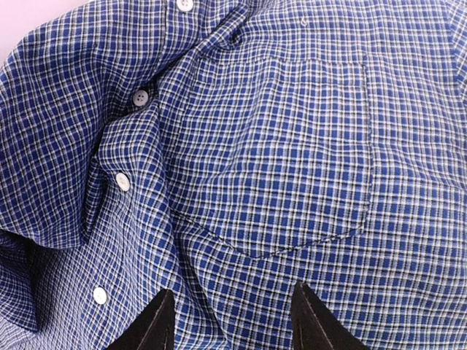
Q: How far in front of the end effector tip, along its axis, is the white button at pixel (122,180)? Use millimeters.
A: 79
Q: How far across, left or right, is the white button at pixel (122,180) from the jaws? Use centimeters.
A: 7.1 left
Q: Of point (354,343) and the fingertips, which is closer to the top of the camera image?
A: the fingertips
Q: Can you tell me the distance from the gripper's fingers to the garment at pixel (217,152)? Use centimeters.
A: 9.2
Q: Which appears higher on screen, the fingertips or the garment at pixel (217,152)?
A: the garment at pixel (217,152)
